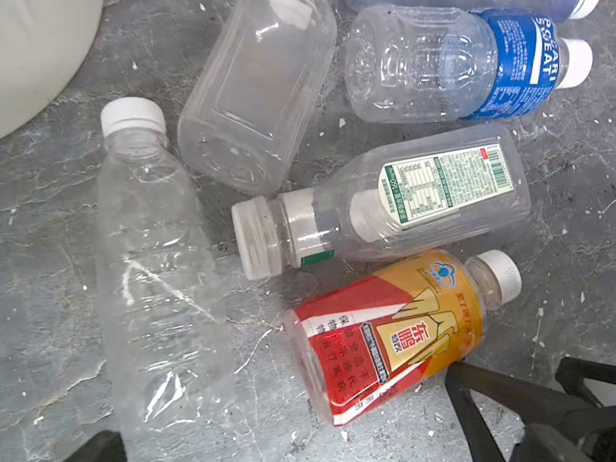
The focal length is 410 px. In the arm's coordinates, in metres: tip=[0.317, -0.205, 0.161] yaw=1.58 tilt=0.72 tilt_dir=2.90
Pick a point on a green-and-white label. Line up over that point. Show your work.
Green-and-white label: at (390, 198)
Spot straight below the gripper: (266, 381)
Gap right in the image ~ 0.055 m
Gap up in the image ~ 0.087 m
Image right, in the arm's axes = (cos(yaw), sin(yaw)) = (cos(1.58), sin(1.58)) = (-0.009, 1.000)
Image up, in the arm's axes = (-sin(yaw), cos(yaw)) = (-1.000, -0.009)
Move = gap right * image right + gap up * image up = 0.055 * (-0.009, 1.000) + 0.087 * (-1.000, -0.009) = (-0.087, 0.054) m
Target = tip + move = (0.317, -0.205) + (-0.087, 0.054) = (0.230, -0.151) m
Length of the move = sqrt((-0.087)**2 + 0.054**2) = 0.102 m
Lined up already (within 0.02 m)? 0.102 >= 0.02, so no
